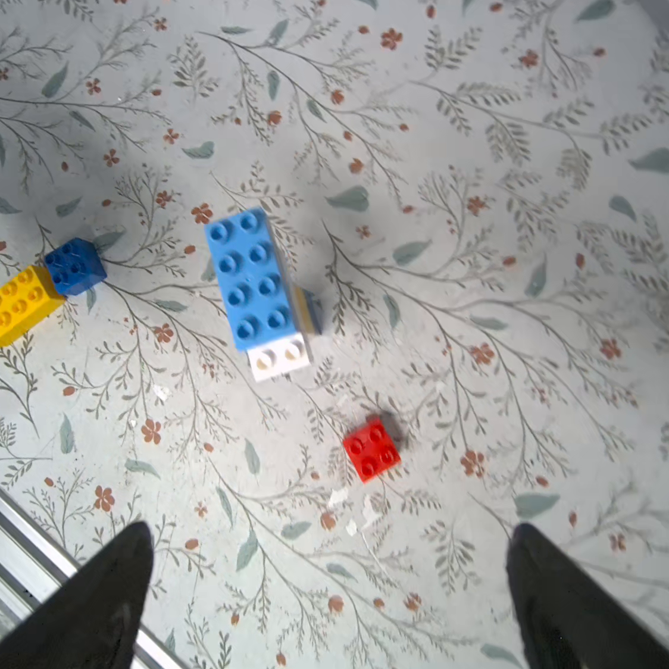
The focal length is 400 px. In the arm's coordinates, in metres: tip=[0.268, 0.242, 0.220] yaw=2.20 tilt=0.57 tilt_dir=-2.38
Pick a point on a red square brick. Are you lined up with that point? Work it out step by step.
Red square brick: pixel (371, 448)
Where the gripper would land: (359, 417)
Error right in the picture: about 0.009 m
Error up in the picture: about -0.018 m
Picture right, in the arm's axes = (cos(yaw), sin(yaw)) = (cos(2.20), sin(2.20)) = (-0.589, 0.808)
Picture up, in the arm's axes = (-sin(yaw), cos(yaw)) = (-0.808, -0.589)
Move = error right * picture right + error up * picture up = 0.009 * (-0.589, 0.808) + (-0.018) * (-0.808, -0.589) = (0.009, 0.018) m
Goal = tip + move = (0.268, 0.242) + (0.009, 0.018) = (0.277, 0.260) m
Distance to move = sqrt(0.009^2 + 0.018^2) = 0.02012 m
Lined up (within 0.02 m)? 0.02012 >= 0.02, so no
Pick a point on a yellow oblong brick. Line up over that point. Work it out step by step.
Yellow oblong brick: pixel (15, 304)
Where the gripper would land: (359, 417)
Error right in the picture: about -0.269 m
Error up in the picture: about 0.079 m
Picture right, in the arm's axes = (cos(yaw), sin(yaw)) = (cos(2.20), sin(2.20)) = (-0.589, 0.808)
Picture up, in the arm's axes = (-sin(yaw), cos(yaw)) = (-0.808, -0.589)
Move = error right * picture right + error up * picture up = -0.269 * (-0.589, 0.808) + 0.079 * (-0.808, -0.589) = (0.095, -0.264) m
Goal = tip + move = (0.268, 0.242) + (0.095, -0.264) = (0.363, -0.022) m
Distance to move = sqrt(0.095^2 + (-0.264)^2) = 0.281 m
Lined up already (within 0.02 m)? 0.281 >= 0.02, so no
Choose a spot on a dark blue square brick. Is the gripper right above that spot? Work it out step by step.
Dark blue square brick: pixel (75, 265)
Where the gripper would land: (359, 417)
Error right in the picture: about -0.222 m
Error up in the picture: about 0.107 m
Picture right, in the arm's axes = (cos(yaw), sin(yaw)) = (cos(2.20), sin(2.20)) = (-0.589, 0.808)
Picture up, in the arm's axes = (-sin(yaw), cos(yaw)) = (-0.808, -0.589)
Move = error right * picture right + error up * picture up = -0.222 * (-0.589, 0.808) + 0.107 * (-0.808, -0.589) = (0.044, -0.242) m
Goal = tip + move = (0.268, 0.242) + (0.044, -0.242) = (0.312, 0.000) m
Distance to move = sqrt(0.044^2 + (-0.242)^2) = 0.246 m
Lined up (within 0.02 m)? 0.246 >= 0.02, so no
